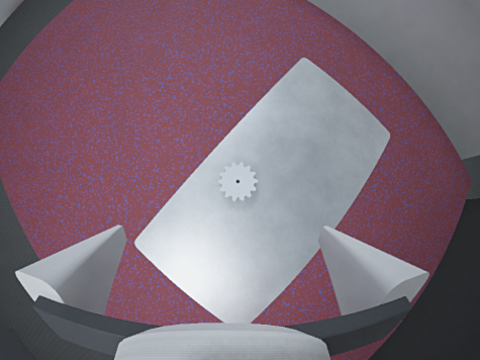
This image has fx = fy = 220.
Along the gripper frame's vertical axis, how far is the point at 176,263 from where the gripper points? Down by 15.9 cm
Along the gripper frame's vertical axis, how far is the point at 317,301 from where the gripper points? Down by 21.6 cm
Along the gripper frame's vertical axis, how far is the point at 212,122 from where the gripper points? Up by 1.6 cm
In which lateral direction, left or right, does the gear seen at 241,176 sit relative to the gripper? Right
